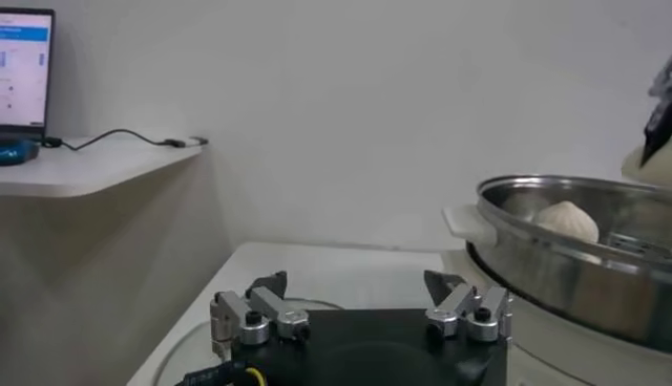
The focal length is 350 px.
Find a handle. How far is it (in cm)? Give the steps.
Position in the image: (469, 227)
Endpoints: (447, 225), (490, 225)
Apparent size = 490 - 447 = 43 px
True size ≈ 4.4 cm
Depth = focal length · true size / apparent size = 350 · 4.4 / 43 = 35.8 cm
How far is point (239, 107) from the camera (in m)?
0.725
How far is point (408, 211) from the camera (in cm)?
74.8
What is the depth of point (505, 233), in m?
0.341
